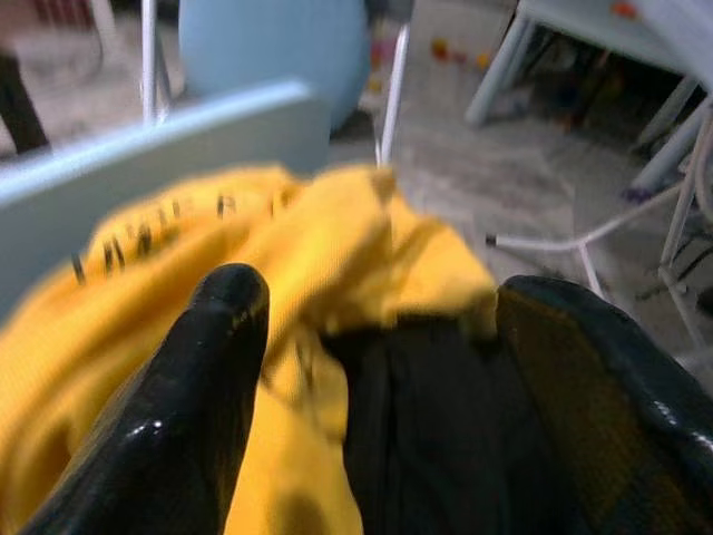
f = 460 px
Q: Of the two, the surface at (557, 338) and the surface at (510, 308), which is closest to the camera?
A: the surface at (557, 338)
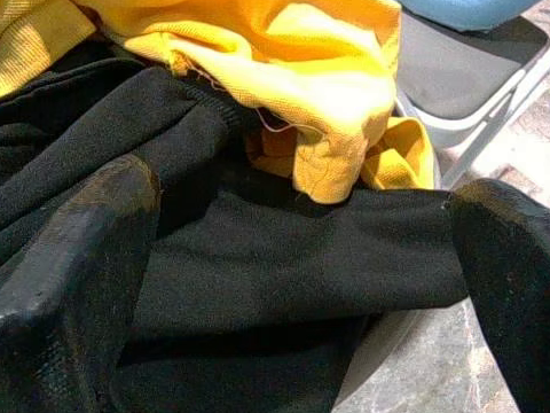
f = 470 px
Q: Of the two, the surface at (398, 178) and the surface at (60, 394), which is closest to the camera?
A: the surface at (60, 394)
